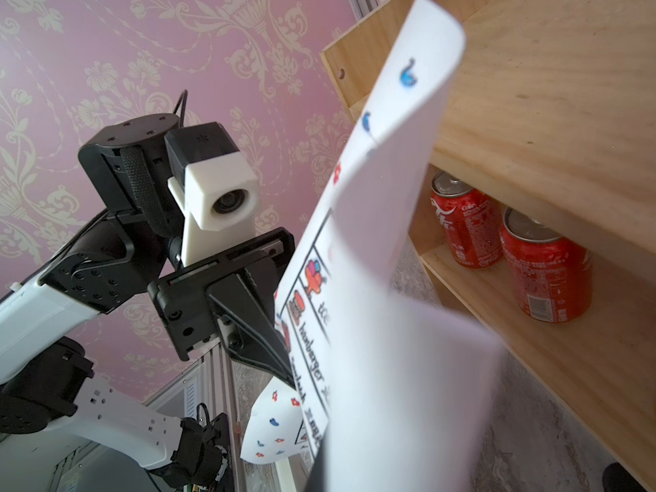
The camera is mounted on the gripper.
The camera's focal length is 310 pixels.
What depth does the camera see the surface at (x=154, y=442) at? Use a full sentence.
By my estimate, the surface at (x=154, y=442) is 51.2 centimetres from the camera.

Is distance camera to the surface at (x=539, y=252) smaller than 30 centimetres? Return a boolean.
True

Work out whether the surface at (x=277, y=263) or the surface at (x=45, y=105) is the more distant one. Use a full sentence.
Measured from the camera, the farther of the surface at (x=277, y=263) and the surface at (x=45, y=105) is the surface at (x=45, y=105).

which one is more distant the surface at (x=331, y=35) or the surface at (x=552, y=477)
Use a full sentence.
Comparing the surface at (x=331, y=35) with the surface at (x=552, y=477), the object at greater depth is the surface at (x=331, y=35).

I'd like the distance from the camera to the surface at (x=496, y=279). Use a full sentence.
From the lens, the surface at (x=496, y=279) is about 34.2 centimetres away.

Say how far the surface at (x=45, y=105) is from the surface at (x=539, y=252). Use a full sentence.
The estimated distance from the surface at (x=539, y=252) to the surface at (x=45, y=105) is 75.7 centimetres.

